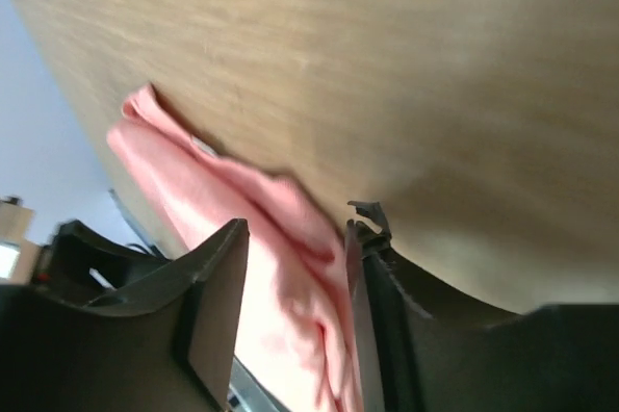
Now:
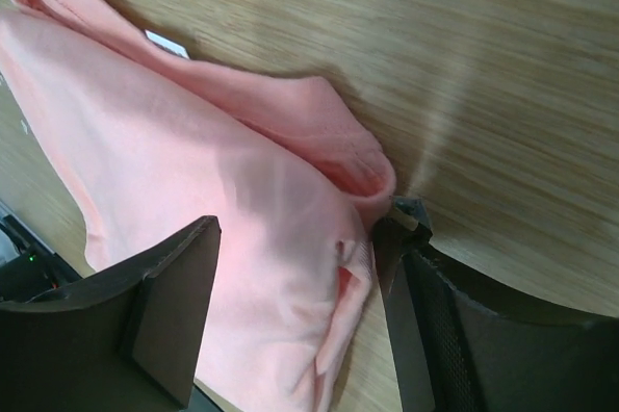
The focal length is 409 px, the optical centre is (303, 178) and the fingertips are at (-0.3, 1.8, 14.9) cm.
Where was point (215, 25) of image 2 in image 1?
[232, 133]
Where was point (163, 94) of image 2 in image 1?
[201, 185]
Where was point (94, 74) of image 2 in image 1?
[164, 170]
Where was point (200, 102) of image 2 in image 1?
[223, 190]
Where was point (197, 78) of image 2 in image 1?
[224, 169]
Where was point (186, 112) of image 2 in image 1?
[212, 201]
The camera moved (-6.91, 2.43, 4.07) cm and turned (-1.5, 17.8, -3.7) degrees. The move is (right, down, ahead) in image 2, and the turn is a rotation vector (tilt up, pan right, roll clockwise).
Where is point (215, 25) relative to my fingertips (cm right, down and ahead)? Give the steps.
Match in image 1: (232, 133)
Lens distortion: small
Without the rotation = (232, 133) rotated by (1.5, -17.8, 3.7) degrees = (92, 107)
Shift in x = 92 - 215 = -123 px
Pixels from centre = 92 - 303 = -211 px
Depth = (focal length * move right - pixels from centre * move ahead) / shift = (409 * (-6.91) - (-211) * 4.07) / (-123) = (-2826.19 - (-858.77)) / (-123) = -1967.42 / (-123) = 16.0 cm
Right of the camera = (x - centre x) * depth / focal length = (215 - 303) * 16.0 / 409 = -3.4 cm
Down from the camera = (y - centre y) * depth / focal length = (25 - 178) * 16.0 / 409 = -6.0 cm
From the fingertips = (right, down, depth) - fingertips = (-3.4, -6.0, 16.0) - (-0.3, 1.8, 14.9) = (-3.1, -7.8, 1.1) cm
Between the fingers? no
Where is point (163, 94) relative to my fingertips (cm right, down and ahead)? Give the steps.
Match in image 1: (201, 185)
Lens distortion: small
Without the rotation = (201, 185) rotated by (1.5, -17.8, 3.7) degrees = (50, 162)
Shift in x = 50 - 163 = -113 px
Pixels from centre = 50 - 303 = -253 px
Depth = (focal length * move right - pixels from centre * move ahead) / shift = (409 * (-6.91) - (-253) * 4.07) / (-113) = (-2826.19 - (-1029.71)) / (-113) = -1796.48 / (-113) = 15.9 cm
Right of the camera = (x - centre x) * depth / focal length = (163 - 303) * 15.9 / 409 = -5.4 cm
Down from the camera = (y - centre y) * depth / focal length = (94 - 178) * 15.9 / 409 = -3.3 cm
From the fingertips = (right, down, depth) - fingertips = (-5.4, -3.3, 15.9) - (-0.3, 1.8, 14.9) = (-5.1, -5.1, 1.0) cm
Between the fingers? no
